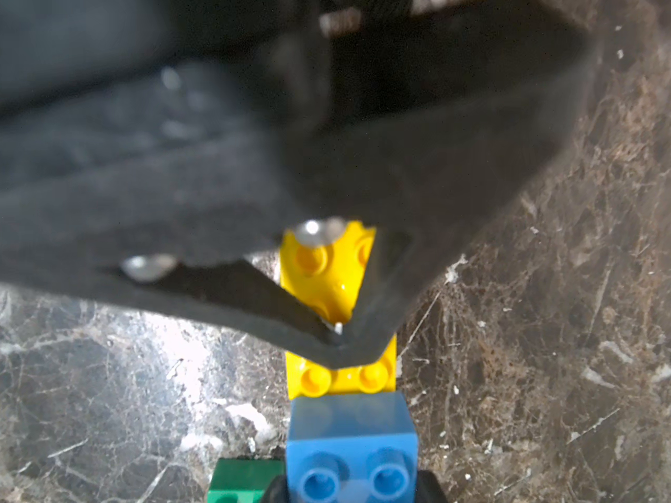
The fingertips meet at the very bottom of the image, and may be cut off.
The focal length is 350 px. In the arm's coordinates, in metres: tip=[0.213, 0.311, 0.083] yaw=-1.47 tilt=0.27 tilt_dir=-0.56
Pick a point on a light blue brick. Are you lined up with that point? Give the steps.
Light blue brick: pixel (351, 453)
Spot straight below the gripper: (353, 494)
Error right in the picture ~ -0.001 m
Error up in the picture ~ 0.015 m
Picture right, in the arm's axes = (cos(yaw), sin(yaw)) = (cos(-1.47), sin(-1.47)) = (0.101, -0.995)
Picture up, in the arm's axes = (-sin(yaw), cos(yaw)) = (0.995, 0.101)
Move = error right * picture right + error up * picture up = -0.001 * (0.101, -0.995) + 0.015 * (0.995, 0.101) = (0.015, 0.003) m
New position = tip + move = (0.213, 0.311) + (0.015, 0.003) = (0.228, 0.314) m
Length of the move = sqrt(0.015**2 + 0.003**2) = 0.015 m
Lined up (within 0.02 m)? 0.015 < 0.02, so yes
